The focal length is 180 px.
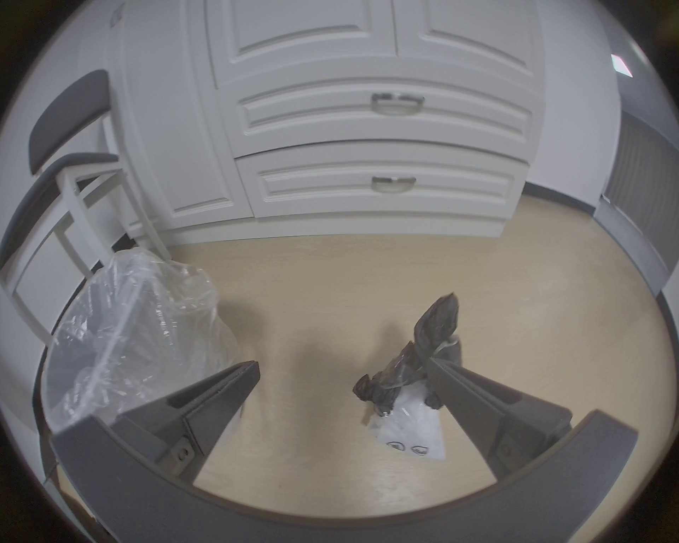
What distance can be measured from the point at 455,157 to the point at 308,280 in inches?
18.36

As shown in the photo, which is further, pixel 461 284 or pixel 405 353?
pixel 461 284

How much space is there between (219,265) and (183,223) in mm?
256

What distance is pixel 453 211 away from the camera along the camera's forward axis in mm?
454

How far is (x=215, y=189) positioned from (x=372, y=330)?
56.6 cm

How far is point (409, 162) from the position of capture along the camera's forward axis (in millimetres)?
378

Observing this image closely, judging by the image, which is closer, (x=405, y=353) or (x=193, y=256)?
(x=405, y=353)

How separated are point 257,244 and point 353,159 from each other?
38.3 centimetres

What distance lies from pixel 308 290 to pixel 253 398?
24.2cm

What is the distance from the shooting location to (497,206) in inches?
16.40

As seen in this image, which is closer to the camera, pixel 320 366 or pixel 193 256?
pixel 320 366

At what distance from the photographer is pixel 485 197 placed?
40.6 centimetres

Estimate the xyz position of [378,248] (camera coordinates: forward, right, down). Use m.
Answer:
(0.497, 0.106, -0.065)

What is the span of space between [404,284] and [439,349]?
0.266 metres

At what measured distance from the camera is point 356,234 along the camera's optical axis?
1.804ft

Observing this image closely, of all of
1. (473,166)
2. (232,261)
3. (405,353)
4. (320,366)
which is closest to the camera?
(405,353)

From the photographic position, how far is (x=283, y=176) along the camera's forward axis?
1.398 feet

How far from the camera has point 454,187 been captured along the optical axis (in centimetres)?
40.5

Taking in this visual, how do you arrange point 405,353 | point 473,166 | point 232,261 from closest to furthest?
point 405,353
point 473,166
point 232,261

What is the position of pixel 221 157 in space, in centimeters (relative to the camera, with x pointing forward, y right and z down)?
(38.1, -31.2, -30.1)

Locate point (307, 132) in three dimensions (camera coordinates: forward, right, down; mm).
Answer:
(344, -72, -310)

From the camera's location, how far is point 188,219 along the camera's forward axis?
52.1 cm

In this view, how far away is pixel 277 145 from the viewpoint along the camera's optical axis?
1.200ft
